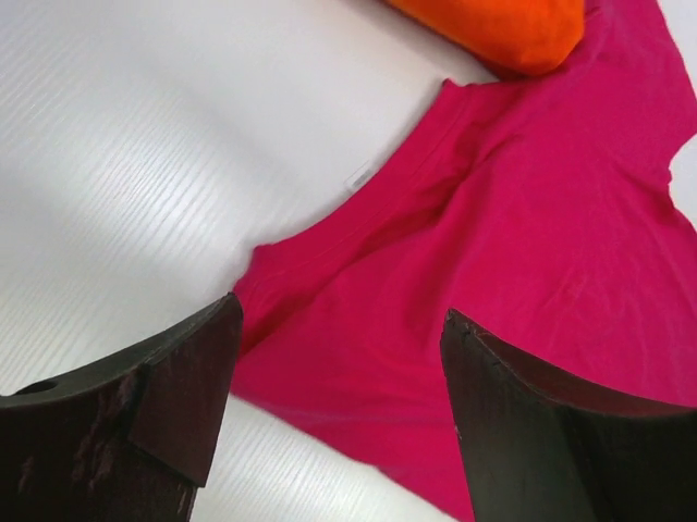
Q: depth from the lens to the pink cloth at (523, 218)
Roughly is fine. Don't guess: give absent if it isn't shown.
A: 314mm
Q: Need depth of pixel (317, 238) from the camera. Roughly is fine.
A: 250mm
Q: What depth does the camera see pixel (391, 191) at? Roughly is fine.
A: 269mm
